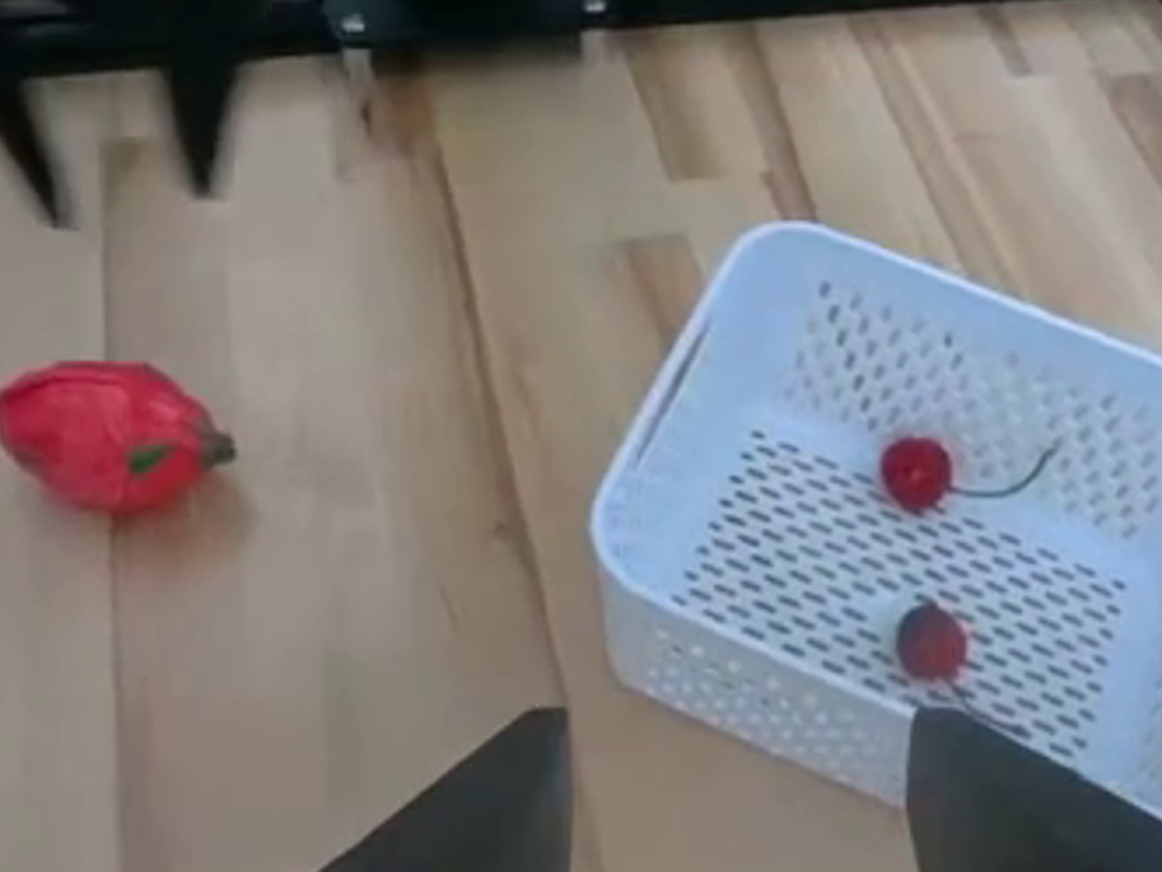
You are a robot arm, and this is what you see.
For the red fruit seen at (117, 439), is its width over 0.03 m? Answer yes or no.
Yes

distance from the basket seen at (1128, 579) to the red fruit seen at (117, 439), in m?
Close to 0.346 m.

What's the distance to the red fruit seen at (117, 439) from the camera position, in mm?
Close to 355 mm.

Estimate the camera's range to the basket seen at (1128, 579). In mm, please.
The depth is 406 mm.

